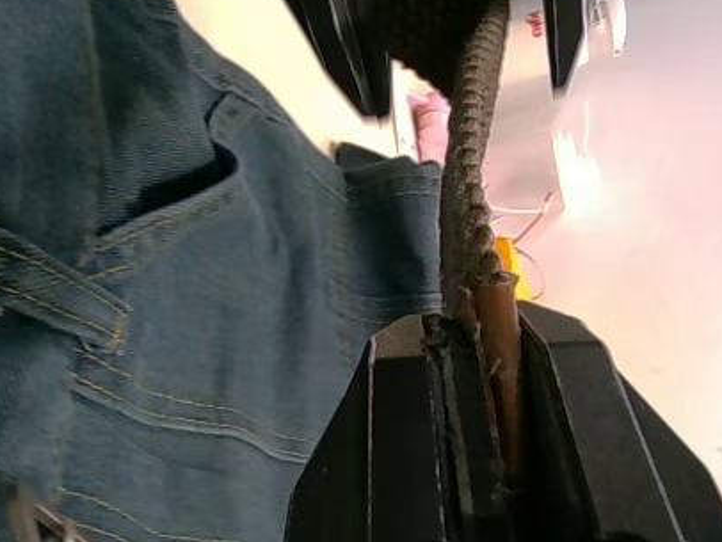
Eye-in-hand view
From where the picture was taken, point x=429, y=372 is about 7.0 cm away.
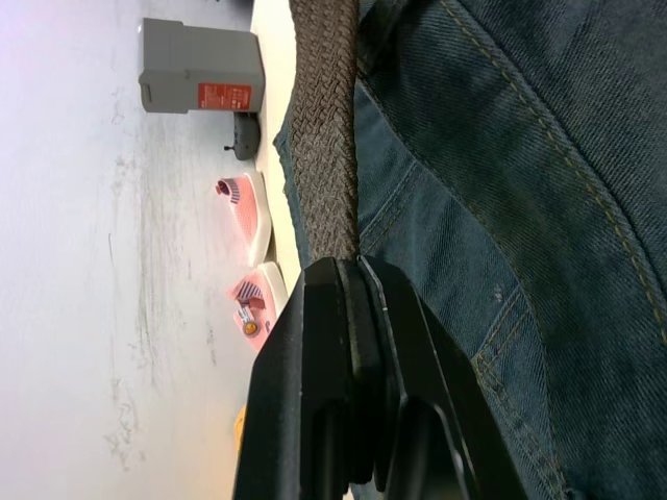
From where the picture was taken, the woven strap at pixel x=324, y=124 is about 12.2 cm away.
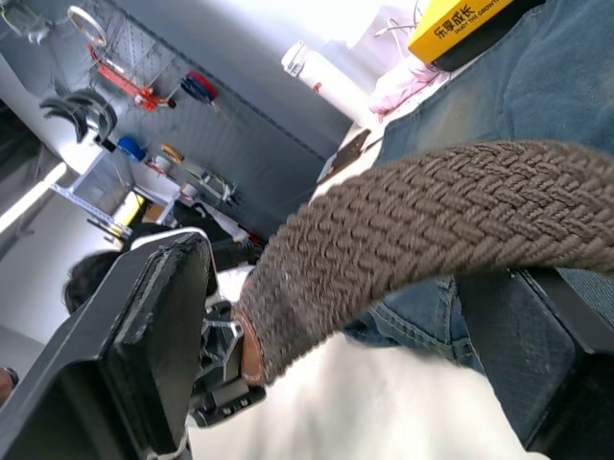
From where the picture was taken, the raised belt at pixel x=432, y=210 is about 7.3 cm away.
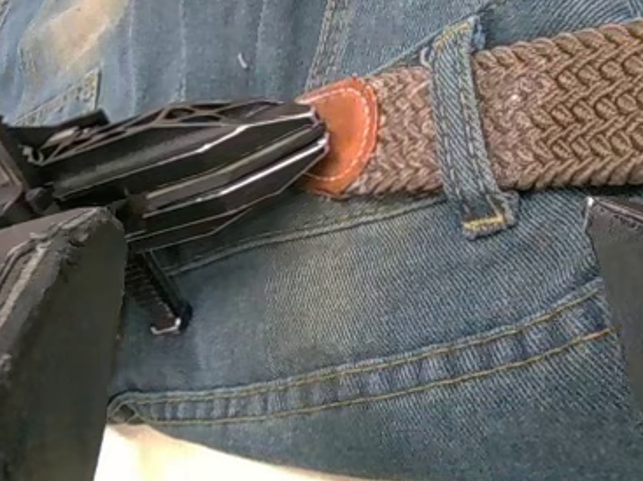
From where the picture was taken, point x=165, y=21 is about 31.2 cm away.
